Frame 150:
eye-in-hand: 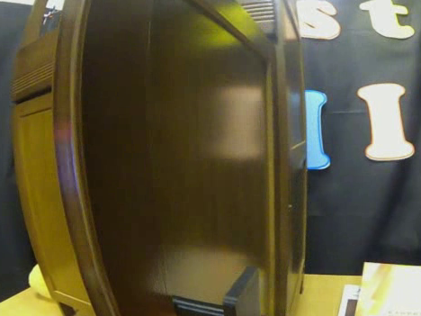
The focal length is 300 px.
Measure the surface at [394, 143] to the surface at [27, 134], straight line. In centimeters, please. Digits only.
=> 101.6
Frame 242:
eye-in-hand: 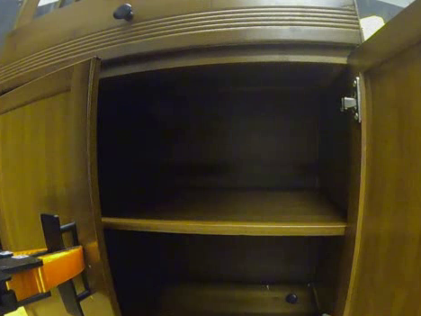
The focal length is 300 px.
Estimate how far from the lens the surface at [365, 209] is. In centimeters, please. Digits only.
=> 24.4
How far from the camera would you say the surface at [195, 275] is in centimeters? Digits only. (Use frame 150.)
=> 16.3
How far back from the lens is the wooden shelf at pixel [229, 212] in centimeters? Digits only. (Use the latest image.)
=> 37.4
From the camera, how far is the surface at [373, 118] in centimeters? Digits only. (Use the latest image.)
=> 23.3
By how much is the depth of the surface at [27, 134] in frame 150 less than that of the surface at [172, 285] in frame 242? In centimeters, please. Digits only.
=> 15.5
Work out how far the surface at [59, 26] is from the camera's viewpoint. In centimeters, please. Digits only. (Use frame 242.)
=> 34.7
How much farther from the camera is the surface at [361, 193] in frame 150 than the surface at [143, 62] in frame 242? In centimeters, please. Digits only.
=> 52.6
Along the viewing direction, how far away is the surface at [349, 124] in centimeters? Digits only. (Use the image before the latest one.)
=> 88.4
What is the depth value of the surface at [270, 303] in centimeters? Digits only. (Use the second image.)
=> 53.5
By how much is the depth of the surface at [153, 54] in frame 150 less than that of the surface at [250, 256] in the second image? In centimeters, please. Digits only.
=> 51.1
